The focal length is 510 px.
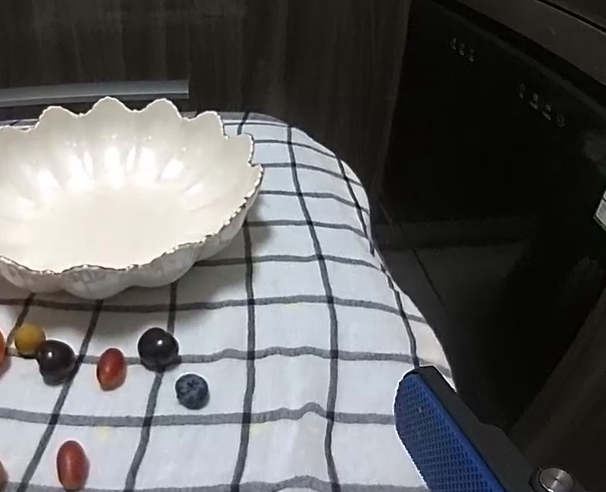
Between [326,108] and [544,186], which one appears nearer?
[544,186]

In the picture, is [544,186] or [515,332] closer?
[544,186]

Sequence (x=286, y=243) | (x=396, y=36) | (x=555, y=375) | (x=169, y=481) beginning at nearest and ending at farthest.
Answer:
(x=169, y=481)
(x=286, y=243)
(x=555, y=375)
(x=396, y=36)

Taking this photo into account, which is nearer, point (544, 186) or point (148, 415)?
point (148, 415)

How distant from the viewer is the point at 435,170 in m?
0.85

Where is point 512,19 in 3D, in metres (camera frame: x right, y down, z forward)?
(0.279, -0.273, 0.567)

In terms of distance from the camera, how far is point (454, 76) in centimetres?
74.0

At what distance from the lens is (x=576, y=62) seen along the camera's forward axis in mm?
471

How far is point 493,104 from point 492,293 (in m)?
0.26

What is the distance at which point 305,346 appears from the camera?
1.189 feet

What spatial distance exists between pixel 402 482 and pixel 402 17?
2.679 feet

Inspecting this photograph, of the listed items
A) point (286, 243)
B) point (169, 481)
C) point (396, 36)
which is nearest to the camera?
point (169, 481)

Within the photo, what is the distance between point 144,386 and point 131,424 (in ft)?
0.11

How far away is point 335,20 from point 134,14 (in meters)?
0.36

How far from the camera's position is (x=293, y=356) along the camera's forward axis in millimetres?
355

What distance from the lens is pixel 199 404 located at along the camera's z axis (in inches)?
12.30

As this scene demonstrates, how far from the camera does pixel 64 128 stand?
0.49 meters

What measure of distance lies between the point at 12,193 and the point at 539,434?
0.67m

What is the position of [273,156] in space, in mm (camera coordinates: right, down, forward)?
(-32, -101, 577)

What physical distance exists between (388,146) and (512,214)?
431mm

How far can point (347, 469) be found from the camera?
28.7cm

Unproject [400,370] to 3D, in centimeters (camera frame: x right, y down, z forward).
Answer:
(7.1, 8.6, 35.1)

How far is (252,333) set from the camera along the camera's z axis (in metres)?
0.37
